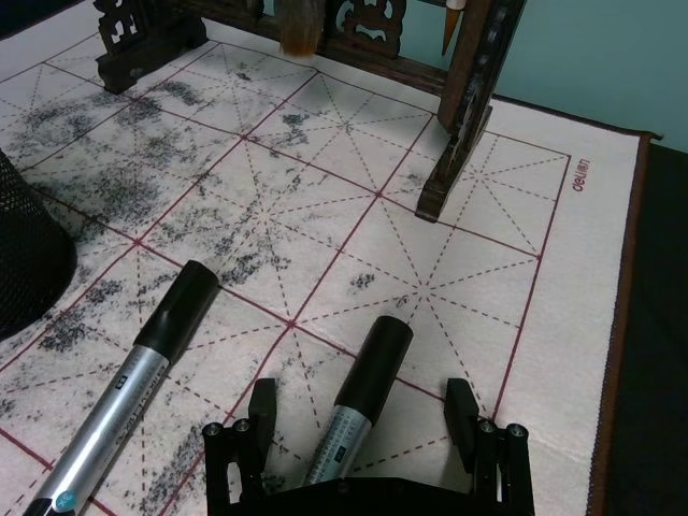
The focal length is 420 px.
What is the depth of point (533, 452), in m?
0.172
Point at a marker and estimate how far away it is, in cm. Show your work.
Location: (166, 333)
Edge pixels: (107, 386), (143, 409)
Apparent span = sqrt((143 - 107)^2 + (409 - 386)^2) = 43 px
Physical span: about 1.7 cm
Distance = focal length * physical span / apparent span = 420 * 1.7 / 43 = 16.6 cm
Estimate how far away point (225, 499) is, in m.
0.114
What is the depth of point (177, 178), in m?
0.259
